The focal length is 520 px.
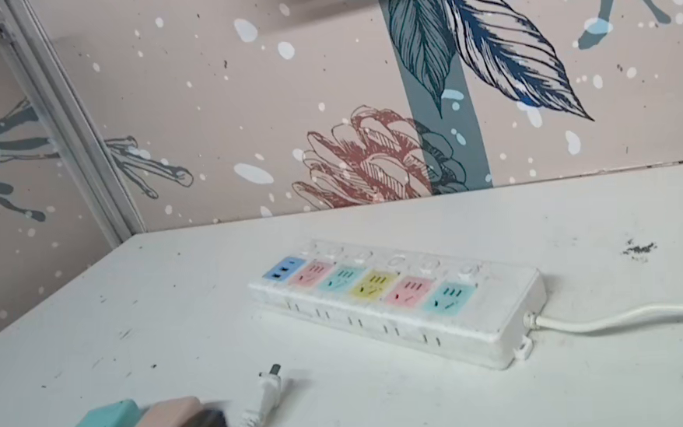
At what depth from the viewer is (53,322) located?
2.551 feet

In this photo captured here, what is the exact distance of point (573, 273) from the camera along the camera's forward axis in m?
0.423

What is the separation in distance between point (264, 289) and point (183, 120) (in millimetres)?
395

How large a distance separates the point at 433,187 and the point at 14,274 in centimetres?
60.0

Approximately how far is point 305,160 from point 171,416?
39.9 centimetres

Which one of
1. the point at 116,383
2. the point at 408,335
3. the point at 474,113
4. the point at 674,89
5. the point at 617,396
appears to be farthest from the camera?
the point at 474,113

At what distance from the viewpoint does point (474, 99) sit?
2.043ft

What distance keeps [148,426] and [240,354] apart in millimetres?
98

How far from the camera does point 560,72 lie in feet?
1.810

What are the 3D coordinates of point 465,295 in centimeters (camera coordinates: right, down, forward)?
(9.8, 6.0, 41.0)

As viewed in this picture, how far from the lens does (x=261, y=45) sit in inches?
29.10

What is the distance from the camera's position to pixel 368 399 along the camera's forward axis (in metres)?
0.415

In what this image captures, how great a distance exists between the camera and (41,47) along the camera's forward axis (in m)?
0.904

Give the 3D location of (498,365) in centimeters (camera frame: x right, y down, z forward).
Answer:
(11.2, 10.0, 37.2)

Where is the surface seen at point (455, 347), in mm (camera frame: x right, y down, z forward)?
(86, 91, 393)

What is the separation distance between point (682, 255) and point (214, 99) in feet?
2.151

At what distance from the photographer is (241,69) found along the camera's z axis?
2.537 ft

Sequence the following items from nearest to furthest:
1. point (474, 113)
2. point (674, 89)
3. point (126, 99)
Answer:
1. point (674, 89)
2. point (474, 113)
3. point (126, 99)

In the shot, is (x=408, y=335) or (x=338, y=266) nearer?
(x=408, y=335)

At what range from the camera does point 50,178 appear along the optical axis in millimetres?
942

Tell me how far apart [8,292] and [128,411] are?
1.608 feet

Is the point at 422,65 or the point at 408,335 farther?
the point at 422,65
